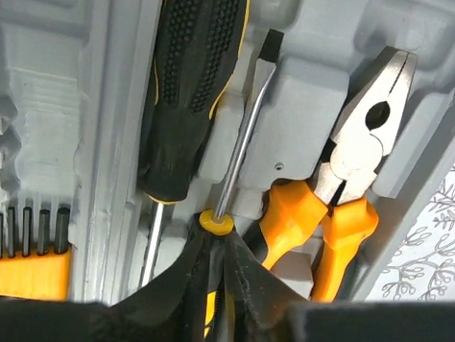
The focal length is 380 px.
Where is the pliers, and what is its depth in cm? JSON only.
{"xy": [331, 199], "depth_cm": 14.9}
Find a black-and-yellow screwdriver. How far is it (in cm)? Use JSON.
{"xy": [205, 11], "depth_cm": 9.9}
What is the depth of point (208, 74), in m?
0.11
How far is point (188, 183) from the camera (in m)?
0.14
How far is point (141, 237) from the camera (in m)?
0.15
